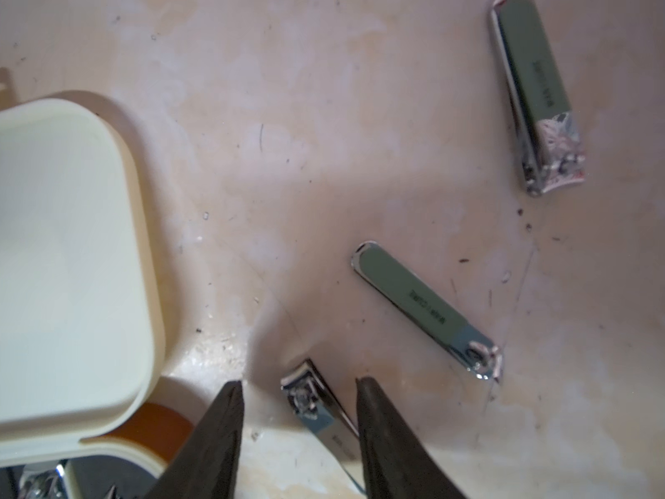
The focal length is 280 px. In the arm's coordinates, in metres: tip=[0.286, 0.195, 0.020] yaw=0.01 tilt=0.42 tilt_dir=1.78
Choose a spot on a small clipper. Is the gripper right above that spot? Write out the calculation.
Small clipper: at (378, 267)
Spot straight below the gripper: (298, 389)
Gap right in the picture: about 0.028 m
Gap up in the picture: about 0.044 m
Picture right, in the arm's axes = (cos(yaw), sin(yaw)) = (cos(0.01), sin(0.01)) = (1.000, 0.010)
Picture up, in the arm's axes = (-sin(yaw), cos(yaw)) = (-0.010, 1.000)
Move = gap right * picture right + gap up * picture up = 0.028 * (1.000, 0.010) + 0.044 * (-0.010, 1.000) = (0.028, 0.044) m
Goal = tip + move = (0.286, 0.195) + (0.028, 0.044) = (0.314, 0.239) m
Distance to move = sqrt(0.028^2 + 0.044^2) = 0.052 m
Lined up (within 0.02 m)? 0.052 >= 0.02, so no
